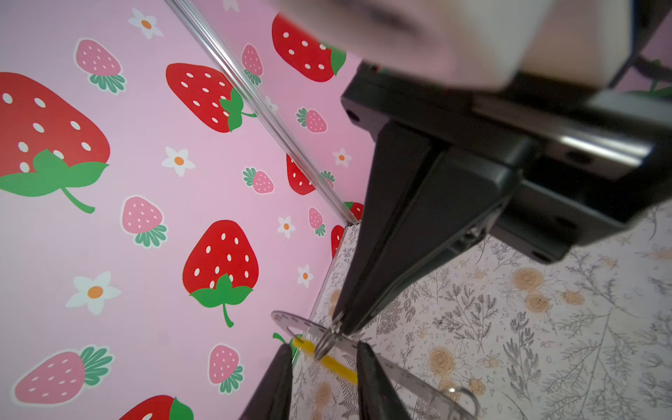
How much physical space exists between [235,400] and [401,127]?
0.605 meters

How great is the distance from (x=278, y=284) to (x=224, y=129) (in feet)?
1.347

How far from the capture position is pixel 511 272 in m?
0.391

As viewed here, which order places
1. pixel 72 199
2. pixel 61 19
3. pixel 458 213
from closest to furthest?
pixel 458 213 → pixel 72 199 → pixel 61 19

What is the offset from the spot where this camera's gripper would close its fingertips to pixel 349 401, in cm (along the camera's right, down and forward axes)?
(4.4, 25.2, 32.7)

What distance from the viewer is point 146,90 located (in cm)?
51.3

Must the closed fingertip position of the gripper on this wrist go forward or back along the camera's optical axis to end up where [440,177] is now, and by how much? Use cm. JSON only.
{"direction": "back", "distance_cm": 2.0}

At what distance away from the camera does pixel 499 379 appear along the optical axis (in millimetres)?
313

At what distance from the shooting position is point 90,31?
46.9 centimetres

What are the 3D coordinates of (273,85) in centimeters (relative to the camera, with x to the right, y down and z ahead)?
(-14.7, -35.3, 65.6)

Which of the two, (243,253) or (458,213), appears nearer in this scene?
(458,213)

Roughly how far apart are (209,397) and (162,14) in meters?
0.827

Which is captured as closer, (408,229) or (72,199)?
(408,229)

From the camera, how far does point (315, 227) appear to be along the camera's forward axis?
0.772 m

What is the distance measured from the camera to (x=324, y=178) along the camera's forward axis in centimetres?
80.9

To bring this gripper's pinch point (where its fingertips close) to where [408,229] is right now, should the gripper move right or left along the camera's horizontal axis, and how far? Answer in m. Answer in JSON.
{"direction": "right", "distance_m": 0.030}

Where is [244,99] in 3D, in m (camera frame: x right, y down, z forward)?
(-0.239, -0.333, 0.689)

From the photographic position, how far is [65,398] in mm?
342

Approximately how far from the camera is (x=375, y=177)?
0.292 feet

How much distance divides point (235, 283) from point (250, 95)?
496 mm

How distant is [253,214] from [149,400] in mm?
392

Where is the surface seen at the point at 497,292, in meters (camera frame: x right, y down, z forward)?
(0.282, 0.110, 0.384)

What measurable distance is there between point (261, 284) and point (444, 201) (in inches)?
22.90

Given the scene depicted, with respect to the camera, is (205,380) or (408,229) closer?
(408,229)

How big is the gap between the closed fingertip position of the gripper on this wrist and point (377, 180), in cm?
6.8

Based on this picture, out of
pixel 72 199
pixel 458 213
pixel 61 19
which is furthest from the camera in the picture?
pixel 61 19

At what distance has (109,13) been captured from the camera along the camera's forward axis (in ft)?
1.639
